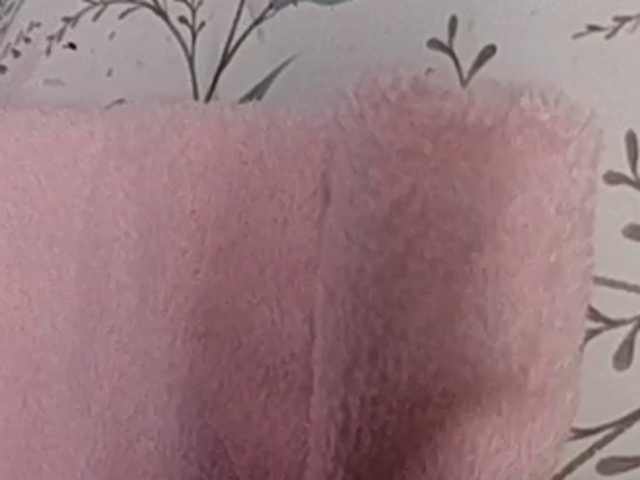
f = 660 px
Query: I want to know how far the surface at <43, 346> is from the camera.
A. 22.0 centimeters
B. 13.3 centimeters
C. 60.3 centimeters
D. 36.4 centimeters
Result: B. 13.3 centimeters
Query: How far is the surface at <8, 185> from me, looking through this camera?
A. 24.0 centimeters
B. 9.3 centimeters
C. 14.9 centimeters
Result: C. 14.9 centimeters
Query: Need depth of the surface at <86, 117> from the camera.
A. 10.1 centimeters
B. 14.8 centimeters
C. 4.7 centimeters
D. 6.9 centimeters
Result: B. 14.8 centimeters
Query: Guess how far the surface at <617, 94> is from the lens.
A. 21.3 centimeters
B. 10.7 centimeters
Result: B. 10.7 centimeters
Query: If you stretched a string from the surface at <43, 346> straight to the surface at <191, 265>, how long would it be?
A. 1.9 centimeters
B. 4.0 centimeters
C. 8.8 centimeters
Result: B. 4.0 centimeters
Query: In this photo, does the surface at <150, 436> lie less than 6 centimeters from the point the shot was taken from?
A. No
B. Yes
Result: A. No
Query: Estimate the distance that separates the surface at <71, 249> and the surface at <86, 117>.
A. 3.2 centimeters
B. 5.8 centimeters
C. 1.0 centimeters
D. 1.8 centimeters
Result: A. 3.2 centimeters
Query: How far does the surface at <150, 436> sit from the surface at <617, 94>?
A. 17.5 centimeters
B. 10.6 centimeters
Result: B. 10.6 centimeters
